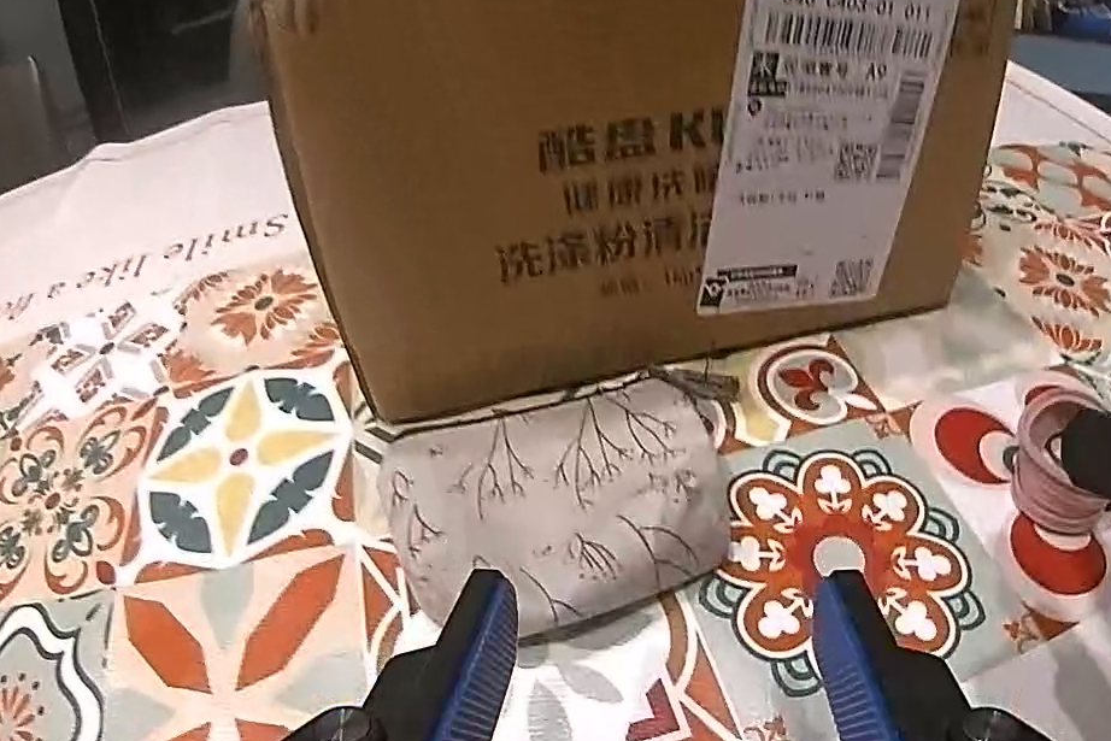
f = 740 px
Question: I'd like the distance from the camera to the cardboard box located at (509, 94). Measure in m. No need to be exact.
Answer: About 0.18 m from the camera.

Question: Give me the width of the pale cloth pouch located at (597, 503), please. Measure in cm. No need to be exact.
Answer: Something like 9 cm.

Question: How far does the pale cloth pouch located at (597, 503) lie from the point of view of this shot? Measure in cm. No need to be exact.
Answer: Close to 20 cm.

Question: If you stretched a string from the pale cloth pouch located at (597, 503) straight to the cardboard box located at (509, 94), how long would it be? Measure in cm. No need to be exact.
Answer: Around 11 cm, point to point.

